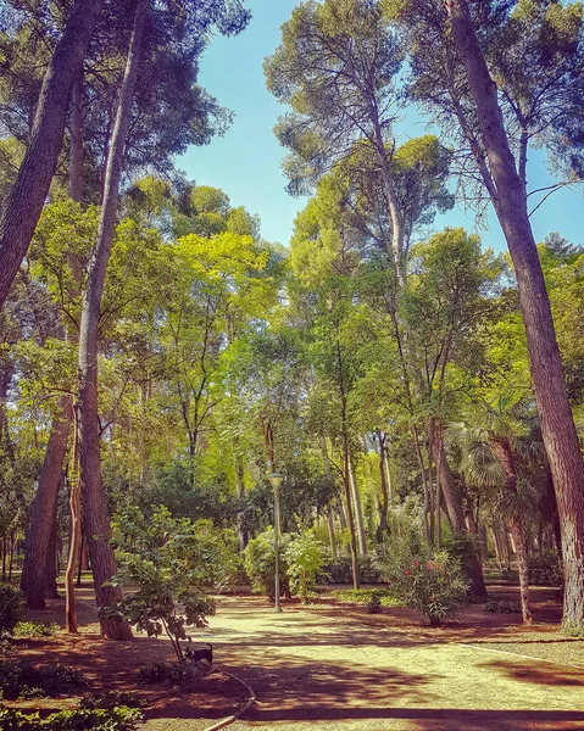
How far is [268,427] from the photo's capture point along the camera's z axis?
16.0m

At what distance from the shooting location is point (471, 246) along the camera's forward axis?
40.2ft

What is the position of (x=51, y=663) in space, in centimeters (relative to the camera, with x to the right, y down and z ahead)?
(-285, 353, 599)

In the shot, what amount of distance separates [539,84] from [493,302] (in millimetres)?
5424

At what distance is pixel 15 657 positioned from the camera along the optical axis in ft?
20.7

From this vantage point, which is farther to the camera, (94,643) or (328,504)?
(328,504)

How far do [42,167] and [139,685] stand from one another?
5.48m

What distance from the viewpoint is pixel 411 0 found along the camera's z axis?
39.4 feet

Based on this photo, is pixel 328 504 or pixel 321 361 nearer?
pixel 321 361

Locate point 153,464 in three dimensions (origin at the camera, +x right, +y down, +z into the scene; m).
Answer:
(-5.63, 4.03, 20.50)

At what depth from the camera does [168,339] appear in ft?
63.6

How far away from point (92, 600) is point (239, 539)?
7084 millimetres

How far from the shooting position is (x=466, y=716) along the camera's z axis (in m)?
4.02

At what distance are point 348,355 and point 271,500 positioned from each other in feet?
25.1

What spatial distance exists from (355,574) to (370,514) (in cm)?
1405

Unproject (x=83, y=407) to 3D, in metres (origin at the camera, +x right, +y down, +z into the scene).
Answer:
(-3.30, 0.66, 8.00)

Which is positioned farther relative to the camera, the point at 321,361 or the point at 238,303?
the point at 238,303

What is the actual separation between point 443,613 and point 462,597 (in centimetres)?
80

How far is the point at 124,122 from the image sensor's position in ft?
29.2

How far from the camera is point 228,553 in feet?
51.3

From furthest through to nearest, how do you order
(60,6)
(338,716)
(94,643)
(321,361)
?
(321,361), (60,6), (94,643), (338,716)

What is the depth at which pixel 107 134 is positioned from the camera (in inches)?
475

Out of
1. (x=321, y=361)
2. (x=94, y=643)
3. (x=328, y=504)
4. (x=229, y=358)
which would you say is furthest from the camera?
(x=328, y=504)
